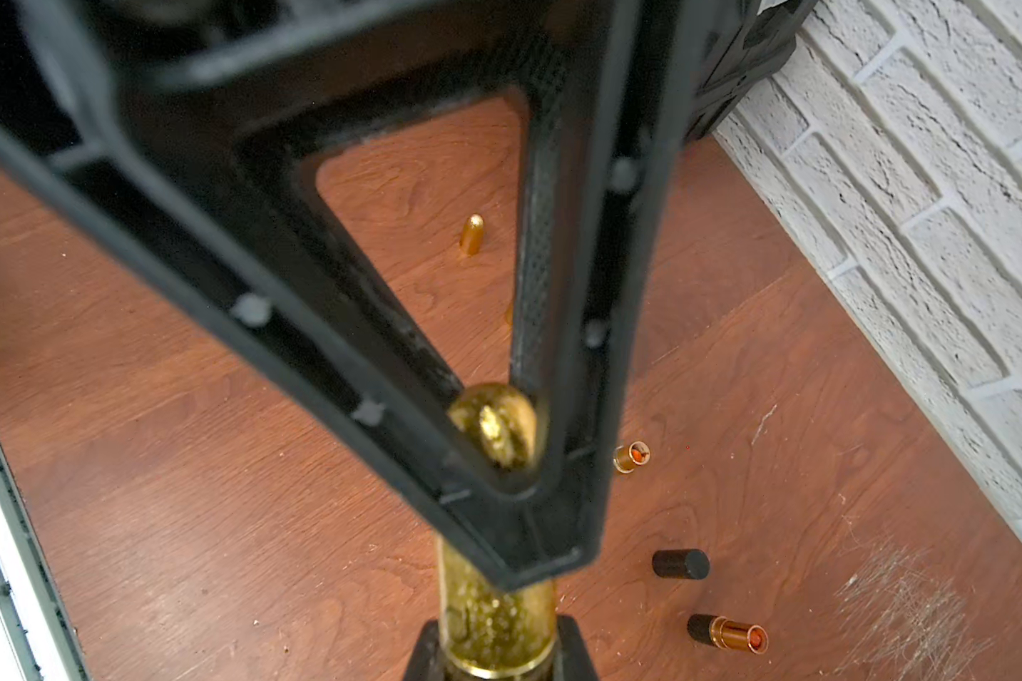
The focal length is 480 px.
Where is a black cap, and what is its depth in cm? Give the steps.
Location: (675, 561)
Edge pixels: (652, 564), (709, 564)
Span in pixels = 709 − 652 = 57 px
Real span ≈ 4.5 cm
Depth = focal length × real span ÷ span in pixels = 480 × 4.5 ÷ 57 = 37.9 cm
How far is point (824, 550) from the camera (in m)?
0.429
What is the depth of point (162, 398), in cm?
34.0
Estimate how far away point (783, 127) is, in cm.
53.5
